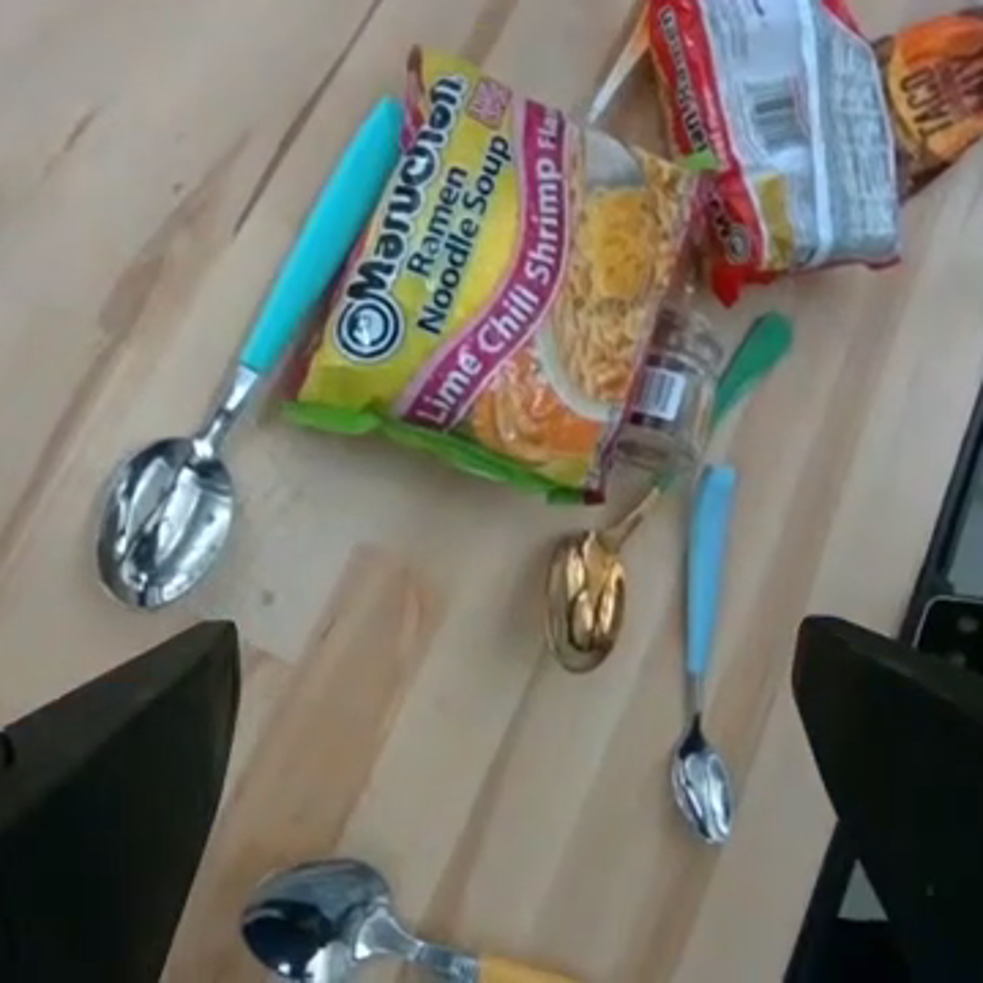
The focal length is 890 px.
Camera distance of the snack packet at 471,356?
11.2 in
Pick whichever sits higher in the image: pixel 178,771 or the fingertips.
the fingertips
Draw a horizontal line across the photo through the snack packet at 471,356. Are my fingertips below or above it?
below
